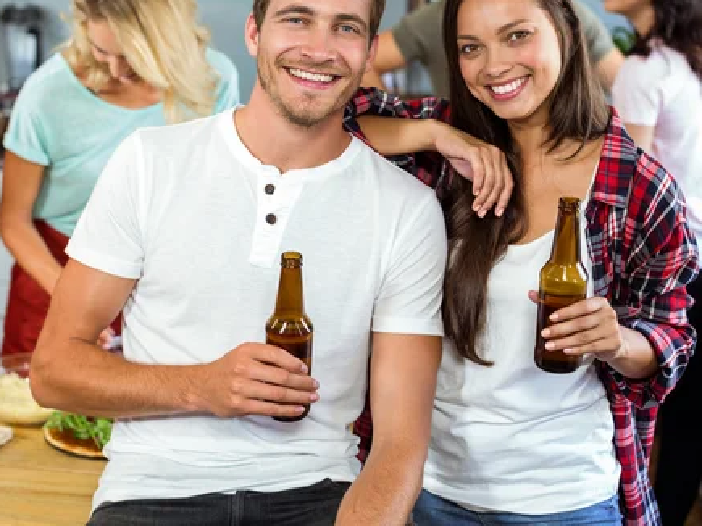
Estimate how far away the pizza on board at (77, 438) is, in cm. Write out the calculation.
Endpoints: (43, 428), (110, 439)
Actual size ≈ 11.4 cm
Apparent size = √((110 - 43)² + (439 - 428)²) = 68 px
Focal length ≈ 1130 px
Depth = focal length · actual size / apparent size = 1130 · 11.4 / 68 = 189.4 cm
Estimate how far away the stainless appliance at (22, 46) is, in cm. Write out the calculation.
Endpoints: (7, 3), (17, 91)
Actual size ≈ 34.6 cm
Apparent size = √((17 - 7)² + (91 - 3)²) = 89 px
Depth = focal length · actual size / apparent size = 1130 · 34.6 / 89 = 439.3 cm
